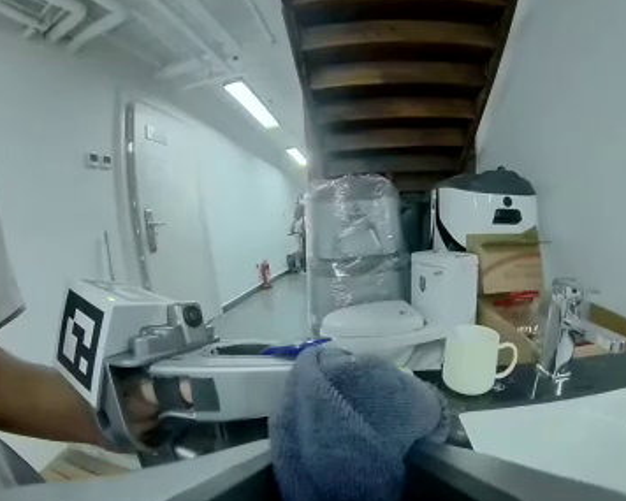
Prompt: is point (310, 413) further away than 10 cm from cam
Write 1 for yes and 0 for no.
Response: 0

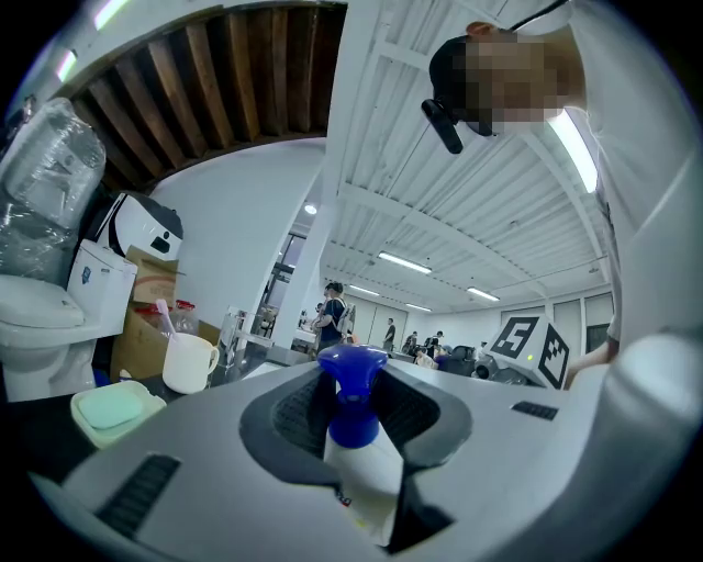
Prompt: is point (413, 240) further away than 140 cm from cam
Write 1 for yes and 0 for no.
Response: 1

